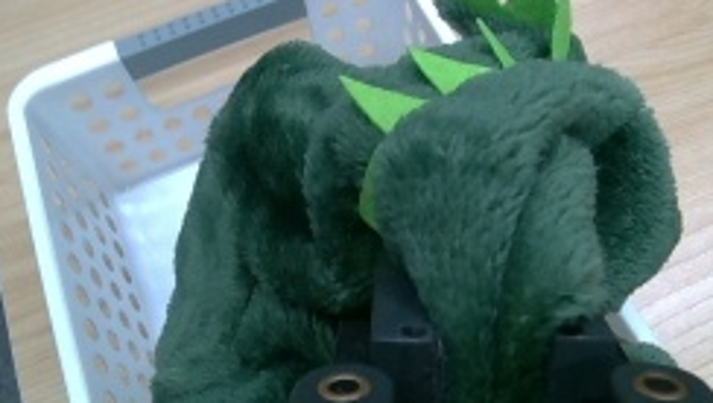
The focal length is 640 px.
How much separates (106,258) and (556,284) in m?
0.232

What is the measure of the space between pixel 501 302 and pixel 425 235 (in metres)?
0.013

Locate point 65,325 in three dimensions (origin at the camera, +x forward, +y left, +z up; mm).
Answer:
(209, 94, -40)

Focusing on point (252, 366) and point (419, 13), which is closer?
point (252, 366)

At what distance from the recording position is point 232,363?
0.123 meters

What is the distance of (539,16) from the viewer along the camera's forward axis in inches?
5.98

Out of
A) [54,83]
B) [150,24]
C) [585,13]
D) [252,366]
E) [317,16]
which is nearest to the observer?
[252,366]

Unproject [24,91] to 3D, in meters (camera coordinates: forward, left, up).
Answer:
(0.262, 0.130, 0.042)

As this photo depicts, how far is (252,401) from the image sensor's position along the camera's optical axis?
116mm

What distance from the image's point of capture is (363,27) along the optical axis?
29.9cm

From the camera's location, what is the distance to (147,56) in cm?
27.1

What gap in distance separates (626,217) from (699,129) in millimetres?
247

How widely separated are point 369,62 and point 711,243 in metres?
0.182

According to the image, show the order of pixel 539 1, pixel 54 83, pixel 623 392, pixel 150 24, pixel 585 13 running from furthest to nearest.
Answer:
pixel 150 24 → pixel 585 13 → pixel 54 83 → pixel 539 1 → pixel 623 392

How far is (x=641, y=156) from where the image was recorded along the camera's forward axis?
9.4 cm

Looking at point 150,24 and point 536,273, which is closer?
point 536,273

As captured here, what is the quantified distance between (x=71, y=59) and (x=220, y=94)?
62mm

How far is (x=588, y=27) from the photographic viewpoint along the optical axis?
347 mm

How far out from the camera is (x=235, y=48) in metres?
0.300

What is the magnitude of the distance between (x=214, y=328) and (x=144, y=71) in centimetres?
17.9

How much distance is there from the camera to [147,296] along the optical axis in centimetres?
29.1

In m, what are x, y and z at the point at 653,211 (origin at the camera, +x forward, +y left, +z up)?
(0.099, -0.048, -0.002)

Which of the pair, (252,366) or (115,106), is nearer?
(252,366)
